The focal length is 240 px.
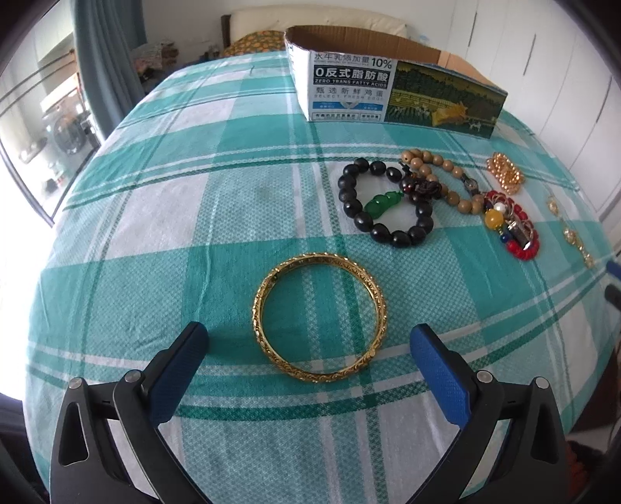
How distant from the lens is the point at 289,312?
11.9cm

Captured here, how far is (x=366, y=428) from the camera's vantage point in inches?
3.46

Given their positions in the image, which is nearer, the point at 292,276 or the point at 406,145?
the point at 292,276

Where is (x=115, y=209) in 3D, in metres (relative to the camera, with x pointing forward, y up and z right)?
(0.157, 0.041, -0.169)

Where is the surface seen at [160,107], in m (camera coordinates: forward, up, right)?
(0.274, 0.238, -0.236)

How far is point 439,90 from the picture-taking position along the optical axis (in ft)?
0.620

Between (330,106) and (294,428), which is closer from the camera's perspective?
(294,428)

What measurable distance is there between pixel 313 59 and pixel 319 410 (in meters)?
0.259

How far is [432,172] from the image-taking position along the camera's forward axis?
0.612 feet

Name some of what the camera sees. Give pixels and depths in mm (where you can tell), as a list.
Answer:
- red bead bracelet (516,229)
- open cardboard box (388,89): 194 mm
- black bead bracelet (382,206)
- gold bangle (319,317)

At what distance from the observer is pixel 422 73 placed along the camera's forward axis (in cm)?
17.2

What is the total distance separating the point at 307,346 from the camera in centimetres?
11.0

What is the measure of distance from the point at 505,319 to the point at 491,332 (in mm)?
19

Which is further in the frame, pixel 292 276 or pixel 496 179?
pixel 496 179

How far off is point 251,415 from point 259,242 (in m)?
0.096

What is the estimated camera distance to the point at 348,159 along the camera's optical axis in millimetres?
189

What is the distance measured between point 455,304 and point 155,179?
0.251m

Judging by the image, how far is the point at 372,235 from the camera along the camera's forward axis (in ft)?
0.454
